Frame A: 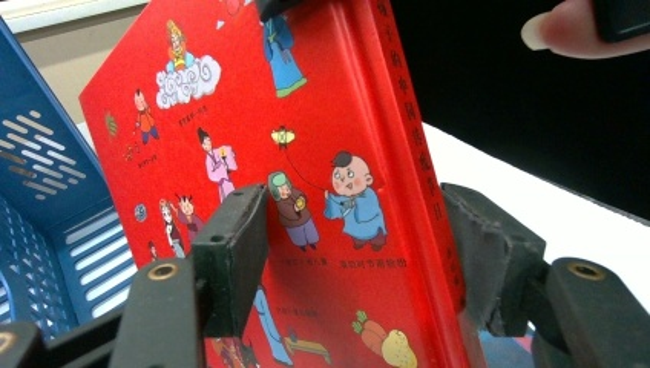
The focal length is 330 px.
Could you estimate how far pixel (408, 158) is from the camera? around 80 millimetres
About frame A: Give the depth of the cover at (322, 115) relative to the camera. around 88 millimetres
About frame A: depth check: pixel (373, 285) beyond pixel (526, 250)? yes
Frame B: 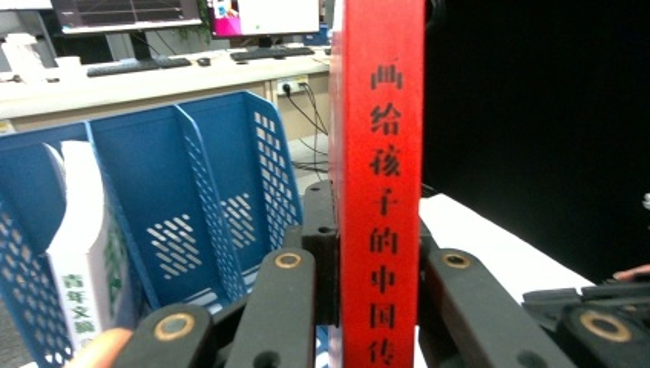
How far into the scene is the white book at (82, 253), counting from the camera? around 178 millimetres
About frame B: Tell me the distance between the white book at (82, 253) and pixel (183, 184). around 222 millimetres
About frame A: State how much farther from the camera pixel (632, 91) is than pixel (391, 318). around 649 millimetres
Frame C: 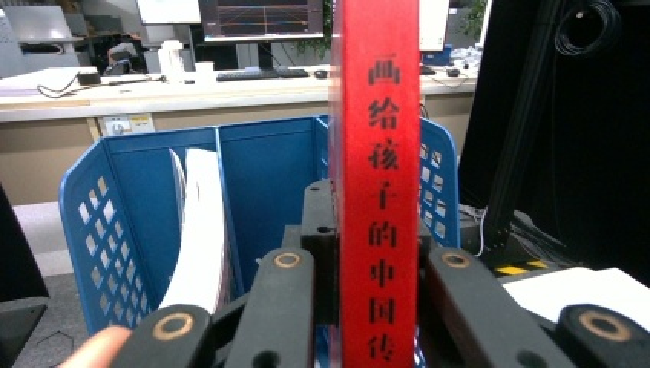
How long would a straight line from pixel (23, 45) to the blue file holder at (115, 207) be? around 4629 millimetres
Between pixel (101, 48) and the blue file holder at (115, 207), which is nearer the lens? the blue file holder at (115, 207)
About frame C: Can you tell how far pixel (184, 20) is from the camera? around 3362 millimetres
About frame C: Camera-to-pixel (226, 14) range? around 1540 millimetres
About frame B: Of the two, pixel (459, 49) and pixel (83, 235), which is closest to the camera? pixel (83, 235)
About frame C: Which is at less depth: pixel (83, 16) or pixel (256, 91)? pixel (256, 91)
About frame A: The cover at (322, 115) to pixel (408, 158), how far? around 25 millimetres
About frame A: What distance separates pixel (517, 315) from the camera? around 69 millimetres
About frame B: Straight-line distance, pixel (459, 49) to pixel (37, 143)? around 1286 millimetres
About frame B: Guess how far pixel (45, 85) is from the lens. around 1287 millimetres
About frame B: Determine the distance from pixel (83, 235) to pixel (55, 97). around 1344 millimetres
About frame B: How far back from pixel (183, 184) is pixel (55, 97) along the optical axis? around 794 millimetres
